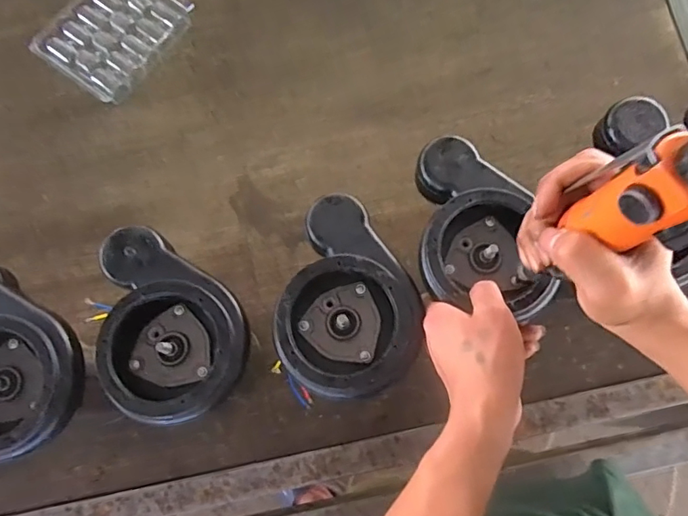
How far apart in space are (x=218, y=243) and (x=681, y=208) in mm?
515

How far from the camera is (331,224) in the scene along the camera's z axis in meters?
0.434

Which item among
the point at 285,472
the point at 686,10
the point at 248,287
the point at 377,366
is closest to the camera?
the point at 377,366

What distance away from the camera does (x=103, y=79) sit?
690mm

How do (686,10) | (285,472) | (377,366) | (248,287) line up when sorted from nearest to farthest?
(377,366)
(285,472)
(248,287)
(686,10)

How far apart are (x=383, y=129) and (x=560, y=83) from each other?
9.48 inches

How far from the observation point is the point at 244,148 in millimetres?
668

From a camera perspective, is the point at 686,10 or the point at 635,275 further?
the point at 686,10

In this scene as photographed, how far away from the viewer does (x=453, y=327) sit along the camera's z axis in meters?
0.366

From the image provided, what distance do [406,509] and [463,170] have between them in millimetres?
273

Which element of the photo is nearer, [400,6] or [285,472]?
[285,472]

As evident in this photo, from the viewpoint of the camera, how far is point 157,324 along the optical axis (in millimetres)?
432

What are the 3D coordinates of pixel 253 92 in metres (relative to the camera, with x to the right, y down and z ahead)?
(-0.122, -0.222, 0.688)

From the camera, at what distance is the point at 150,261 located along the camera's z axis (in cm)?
42.8

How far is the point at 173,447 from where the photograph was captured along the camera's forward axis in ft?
1.868

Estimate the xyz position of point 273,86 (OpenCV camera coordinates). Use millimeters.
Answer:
(-94, -230, 687)

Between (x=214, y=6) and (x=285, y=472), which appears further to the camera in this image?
(x=214, y=6)

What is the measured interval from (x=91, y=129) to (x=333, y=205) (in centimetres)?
42.9

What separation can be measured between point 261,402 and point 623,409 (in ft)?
1.357

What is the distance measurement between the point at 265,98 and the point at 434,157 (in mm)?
331

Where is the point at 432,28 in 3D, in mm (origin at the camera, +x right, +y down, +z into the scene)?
(121, -313, 692)

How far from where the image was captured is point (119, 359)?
41.6 cm

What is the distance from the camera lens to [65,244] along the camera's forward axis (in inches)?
25.43
